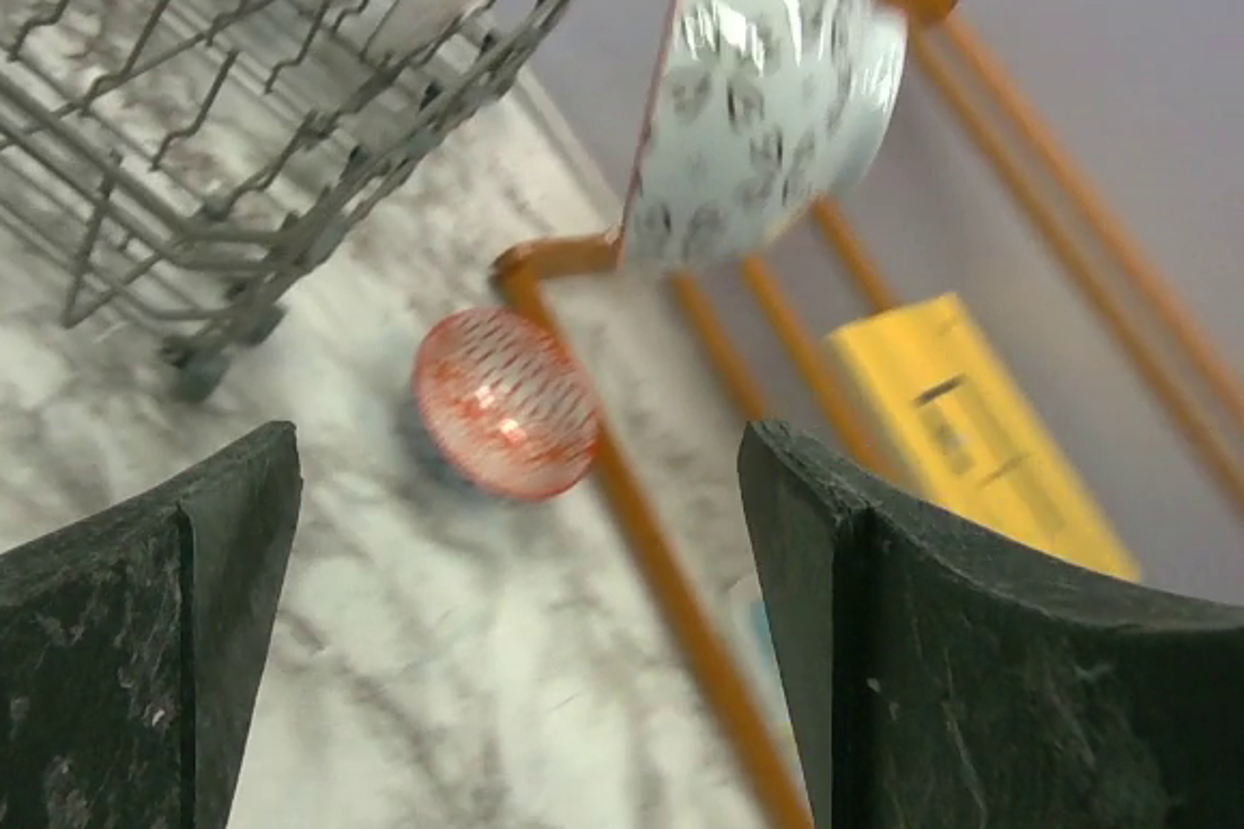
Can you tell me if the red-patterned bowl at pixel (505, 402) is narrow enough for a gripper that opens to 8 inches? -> Yes.
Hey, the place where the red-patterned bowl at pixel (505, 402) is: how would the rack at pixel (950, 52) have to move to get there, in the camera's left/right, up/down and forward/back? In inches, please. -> Left: 10.8 inches, down: 8.5 inches, forward: 0.3 inches.
